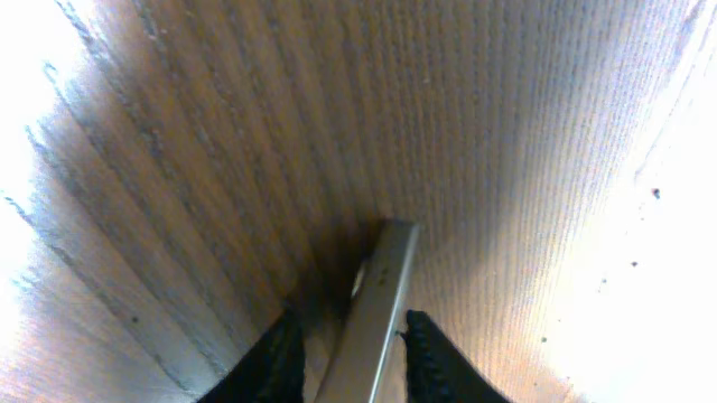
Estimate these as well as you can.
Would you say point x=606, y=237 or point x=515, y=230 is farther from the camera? point x=606, y=237
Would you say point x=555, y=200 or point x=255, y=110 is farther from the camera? point x=555, y=200
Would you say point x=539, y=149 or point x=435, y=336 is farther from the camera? point x=539, y=149
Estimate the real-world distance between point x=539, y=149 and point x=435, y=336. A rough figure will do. 3 in
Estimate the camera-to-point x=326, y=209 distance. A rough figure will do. 3 in
